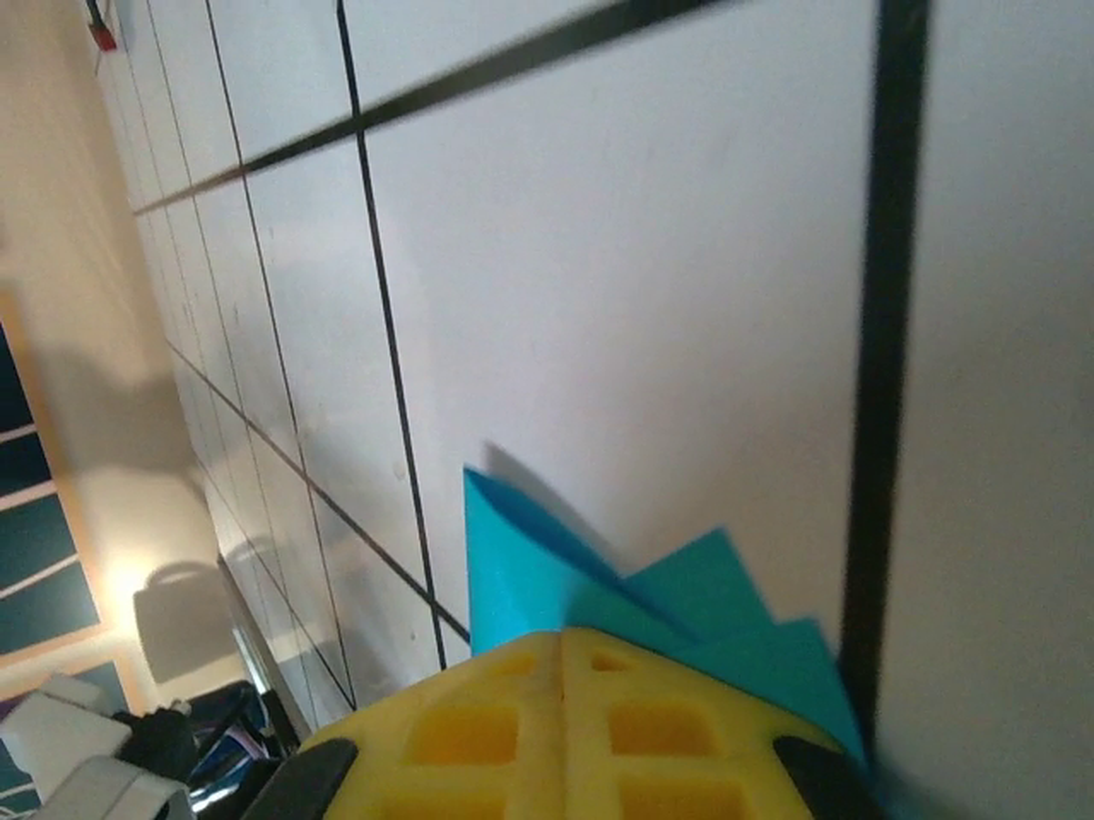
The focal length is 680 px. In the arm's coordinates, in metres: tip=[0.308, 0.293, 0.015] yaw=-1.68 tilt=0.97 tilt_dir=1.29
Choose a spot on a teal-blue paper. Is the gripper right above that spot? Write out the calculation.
Teal-blue paper: at (693, 607)
Spot straight below the gripper: (598, 648)
Offset right in the image ≈ 0.018 m
Offset up in the image ≈ 0.017 m
Image right, in the arm's axes = (cos(yaw), sin(yaw)) = (cos(-1.68), sin(-1.68)) = (-0.109, -0.994)
Image up, in the arm's axes = (-sin(yaw), cos(yaw)) = (0.994, -0.109)
Move = offset right × image right + offset up × image up = 0.018 × (-0.109, -0.994) + 0.017 × (0.994, -0.109) = (0.015, -0.020) m
New position = tip + move = (0.308, 0.293) + (0.015, -0.020) = (0.323, 0.273) m
Distance to move = √(0.015² + (-0.020)²) = 0.025 m
Lined up (within 0.02 m)? 0.025 ≥ 0.02, so no
